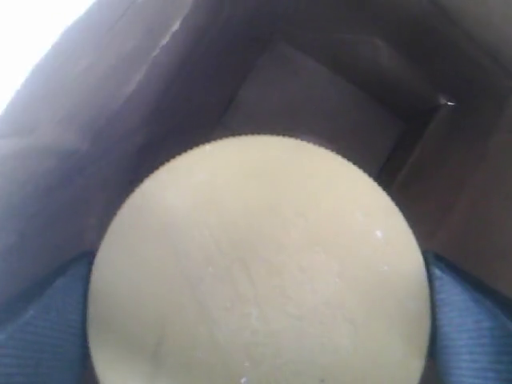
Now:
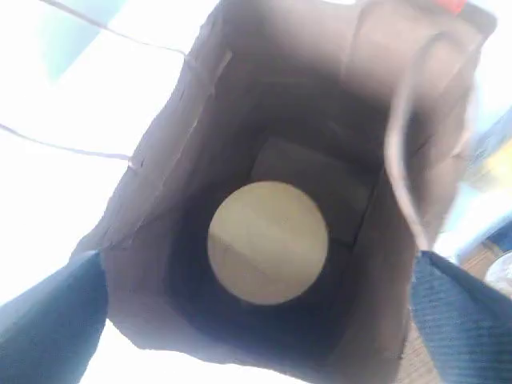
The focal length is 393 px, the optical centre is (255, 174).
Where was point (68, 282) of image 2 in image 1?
on the gripper
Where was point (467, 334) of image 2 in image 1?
on the gripper
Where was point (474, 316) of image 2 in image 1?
on the gripper
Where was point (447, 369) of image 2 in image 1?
on the gripper
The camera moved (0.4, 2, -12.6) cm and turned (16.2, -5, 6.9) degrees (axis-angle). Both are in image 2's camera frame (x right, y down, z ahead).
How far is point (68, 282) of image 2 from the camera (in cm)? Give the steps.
Same point in image 1: it moves with the camera, so can't triangulate
Estimated depth ≈ 9.7 cm
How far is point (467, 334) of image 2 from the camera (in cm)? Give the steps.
Same point in image 1: it moves with the camera, so can't triangulate
Estimated depth ≈ 9.2 cm
